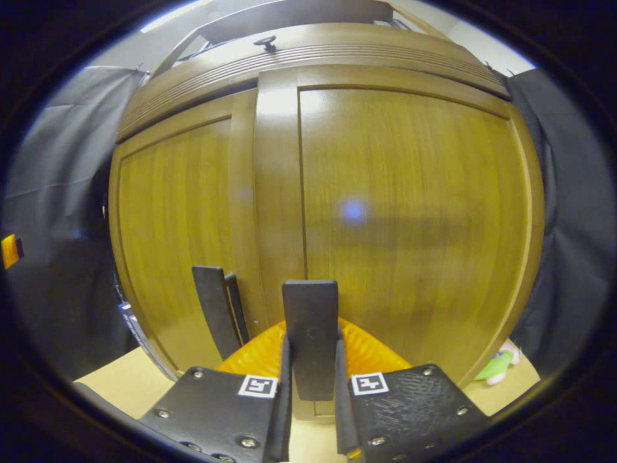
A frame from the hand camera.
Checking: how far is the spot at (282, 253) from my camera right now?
0.141 m.
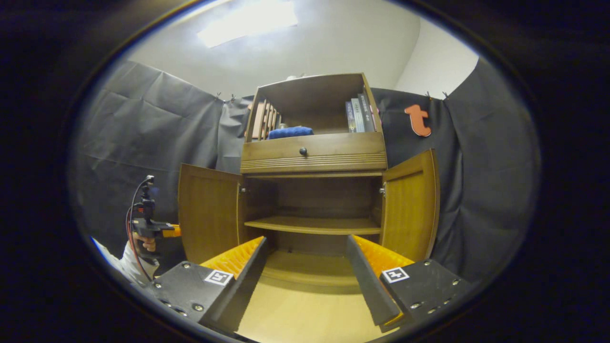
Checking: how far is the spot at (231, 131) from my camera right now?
0.987 m.
